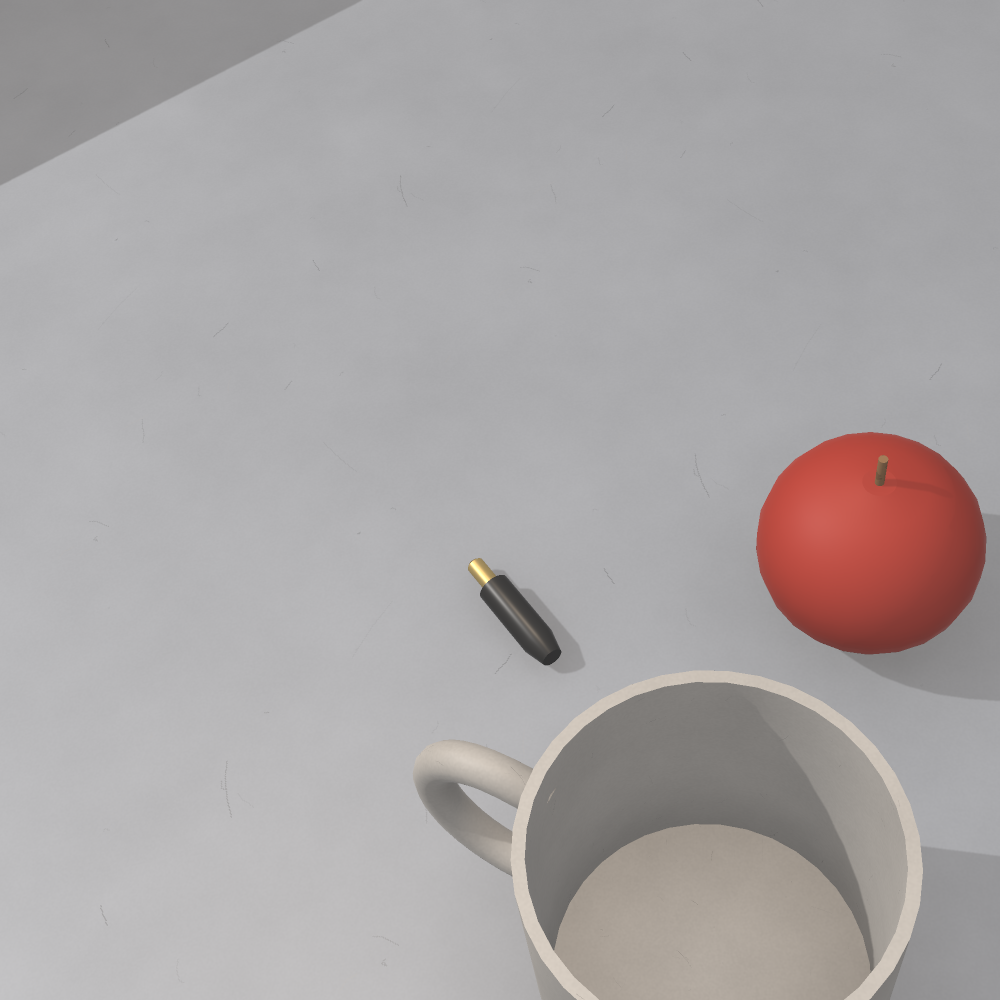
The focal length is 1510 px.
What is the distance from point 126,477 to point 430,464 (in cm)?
10.2

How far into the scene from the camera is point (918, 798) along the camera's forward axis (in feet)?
1.332

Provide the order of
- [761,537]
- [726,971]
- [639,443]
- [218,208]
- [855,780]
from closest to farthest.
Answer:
[855,780] → [726,971] → [761,537] → [639,443] → [218,208]

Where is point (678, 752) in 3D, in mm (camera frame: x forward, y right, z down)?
(369, 44, 62)

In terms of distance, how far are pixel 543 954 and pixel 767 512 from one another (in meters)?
0.154

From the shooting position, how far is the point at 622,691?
34.2cm

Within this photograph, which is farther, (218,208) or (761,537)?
(218,208)

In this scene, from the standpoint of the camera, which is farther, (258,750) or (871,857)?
(258,750)

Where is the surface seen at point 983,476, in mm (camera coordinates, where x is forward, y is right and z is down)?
(465, 149, -7)

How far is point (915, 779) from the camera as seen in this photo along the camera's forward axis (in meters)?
0.409

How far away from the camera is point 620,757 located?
36.1 centimetres

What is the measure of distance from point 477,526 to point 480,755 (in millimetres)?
137

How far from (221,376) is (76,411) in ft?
0.167

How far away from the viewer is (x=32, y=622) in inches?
18.49

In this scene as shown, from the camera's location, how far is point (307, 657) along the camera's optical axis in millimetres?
452

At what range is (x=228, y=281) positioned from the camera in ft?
1.802

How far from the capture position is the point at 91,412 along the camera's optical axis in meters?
0.519
